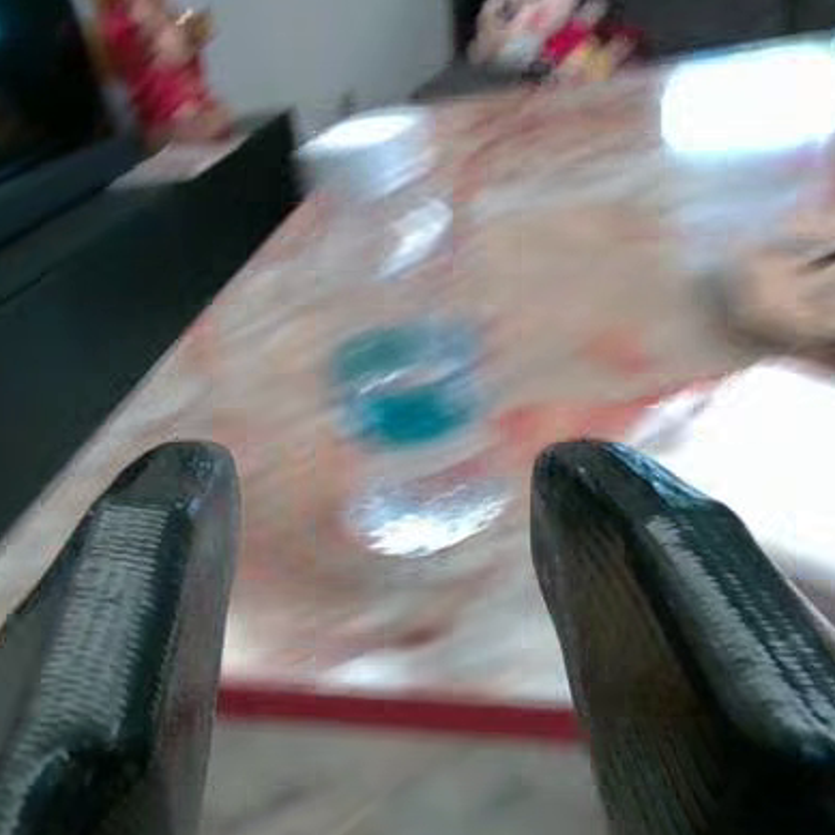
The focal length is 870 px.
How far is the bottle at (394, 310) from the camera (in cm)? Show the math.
Actual size ≈ 13.9 cm
Edge pixels: (364, 116), (432, 552)
Size in pixels = √((432 − 364)² + (552 − 116)²) = 441 px
Distance from the camera = focal length × actual size ÷ size in pixels = 870 × 13.9 ÷ 441 = 27.4 cm
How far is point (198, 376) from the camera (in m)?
0.455
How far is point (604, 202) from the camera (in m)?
0.567
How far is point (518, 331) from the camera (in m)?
0.426
